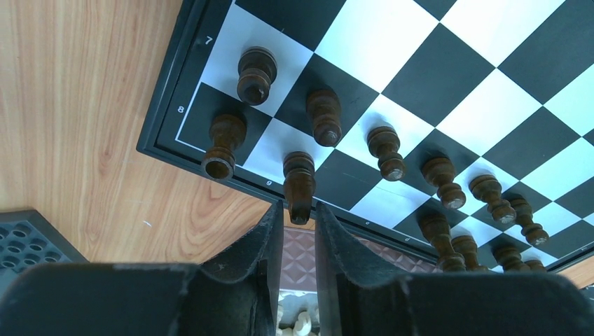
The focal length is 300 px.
> How far do the fingertips need to slide left or right to match up with the board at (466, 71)? Tell me briefly.
Should be 73 mm to the right.
> Should the end effector go left or right so it's aligned with the dark grey studded baseplate? Tell me briefly.
The dark grey studded baseplate? left.
> If the end effector travels 73 mm straight along where it's pointed, does it stop short of the board?
No.
> How far ahead, along the approach direction, is the dark grey studded baseplate from the gripper fingers? Tell me briefly.
Around 12 mm to go.
